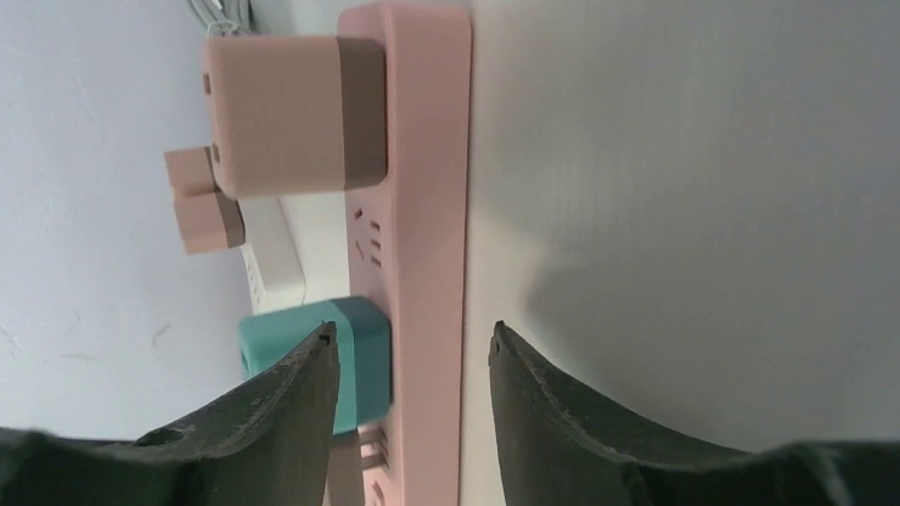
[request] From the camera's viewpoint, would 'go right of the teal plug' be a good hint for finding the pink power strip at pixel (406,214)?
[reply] yes
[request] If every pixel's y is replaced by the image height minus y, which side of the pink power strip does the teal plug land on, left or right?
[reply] left
